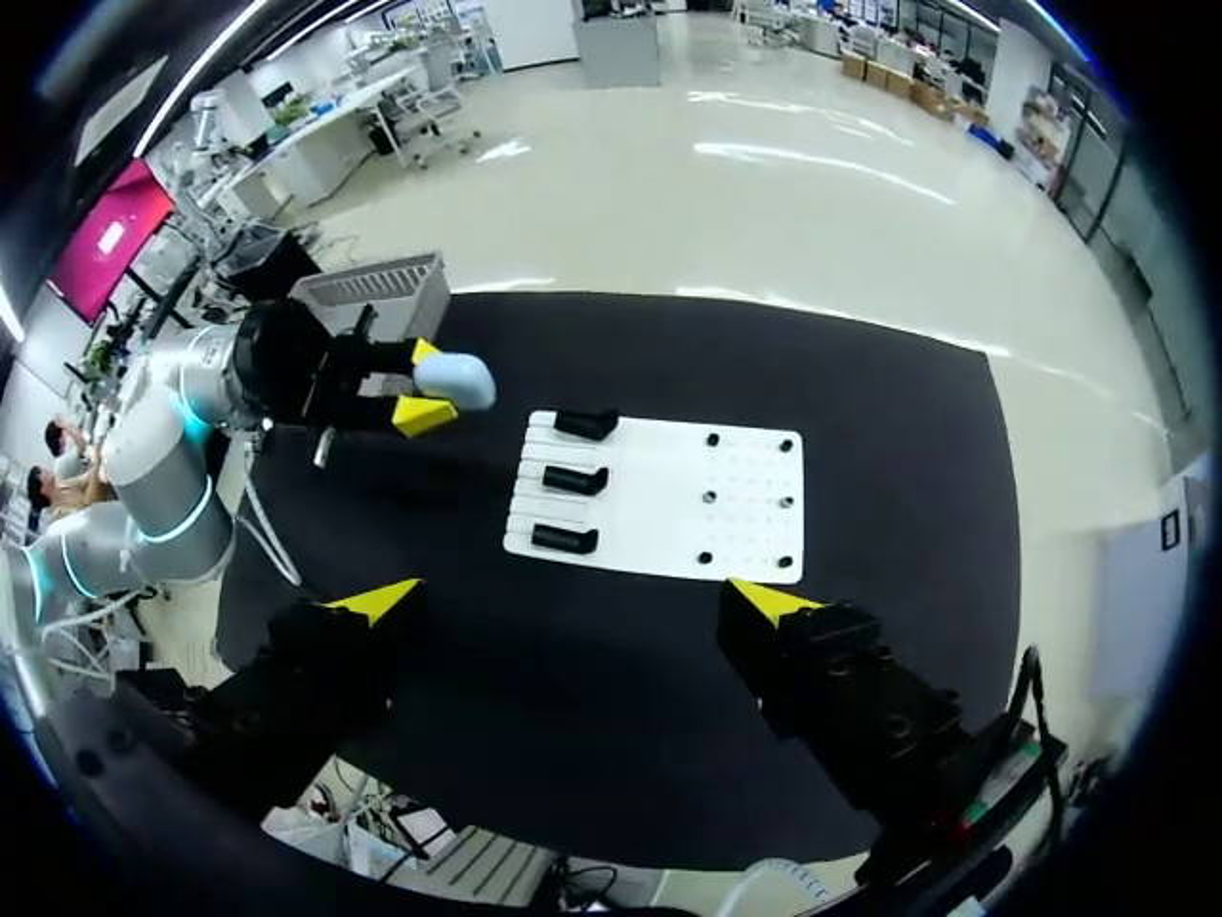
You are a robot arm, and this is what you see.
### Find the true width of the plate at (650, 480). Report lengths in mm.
157 millimeters

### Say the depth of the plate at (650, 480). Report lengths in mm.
395 millimeters

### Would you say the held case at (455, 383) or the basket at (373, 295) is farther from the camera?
the basket

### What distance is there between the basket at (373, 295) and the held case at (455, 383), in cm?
47.7 centimeters

